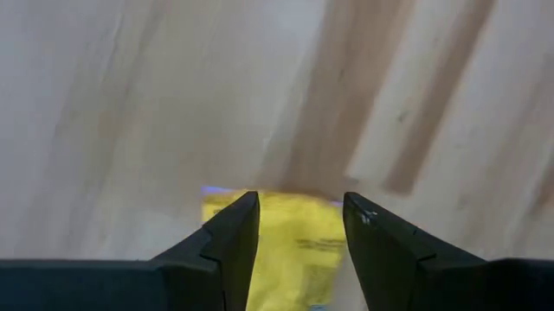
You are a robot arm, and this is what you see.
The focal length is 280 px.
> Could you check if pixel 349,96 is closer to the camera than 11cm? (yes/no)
No.
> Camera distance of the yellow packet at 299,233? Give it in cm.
13.5cm.
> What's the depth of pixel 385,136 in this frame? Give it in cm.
15.0cm.
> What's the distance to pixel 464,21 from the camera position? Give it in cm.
14.9cm.
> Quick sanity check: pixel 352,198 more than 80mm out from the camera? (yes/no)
Yes.
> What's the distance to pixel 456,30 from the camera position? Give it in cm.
14.9cm.
